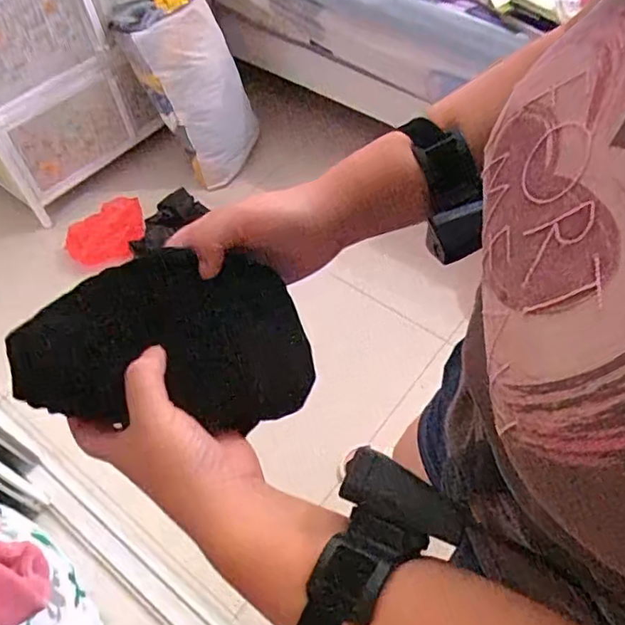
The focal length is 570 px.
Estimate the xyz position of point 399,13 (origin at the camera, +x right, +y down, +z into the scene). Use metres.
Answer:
(0.194, -0.662, 1.248)

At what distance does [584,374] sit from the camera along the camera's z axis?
0.607 feet

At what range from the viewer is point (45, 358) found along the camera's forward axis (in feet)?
1.267

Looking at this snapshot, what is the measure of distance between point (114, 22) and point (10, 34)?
256 mm

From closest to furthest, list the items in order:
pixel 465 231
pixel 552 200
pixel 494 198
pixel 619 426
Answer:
pixel 619 426
pixel 552 200
pixel 494 198
pixel 465 231

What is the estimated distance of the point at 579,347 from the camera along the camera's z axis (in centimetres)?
19.0

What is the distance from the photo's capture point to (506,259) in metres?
0.238

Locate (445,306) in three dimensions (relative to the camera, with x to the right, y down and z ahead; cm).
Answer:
(33.8, -1.5, 142.1)

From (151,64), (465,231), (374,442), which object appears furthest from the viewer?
(151,64)

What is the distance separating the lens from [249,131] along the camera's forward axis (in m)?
1.603

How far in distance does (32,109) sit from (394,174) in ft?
4.322

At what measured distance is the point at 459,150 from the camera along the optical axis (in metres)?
0.403

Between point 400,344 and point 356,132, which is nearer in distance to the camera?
point 400,344

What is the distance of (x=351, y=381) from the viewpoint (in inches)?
54.53

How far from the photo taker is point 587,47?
9.29 inches

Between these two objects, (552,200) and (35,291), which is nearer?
(552,200)

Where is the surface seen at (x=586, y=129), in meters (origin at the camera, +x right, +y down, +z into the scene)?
(0.109, -0.073, 0.220)

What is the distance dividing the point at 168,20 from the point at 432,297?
924 millimetres

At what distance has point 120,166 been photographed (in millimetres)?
1719

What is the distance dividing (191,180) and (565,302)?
71.94 inches

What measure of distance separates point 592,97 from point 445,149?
0.594ft

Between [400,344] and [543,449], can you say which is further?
[400,344]

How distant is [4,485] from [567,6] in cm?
136.8
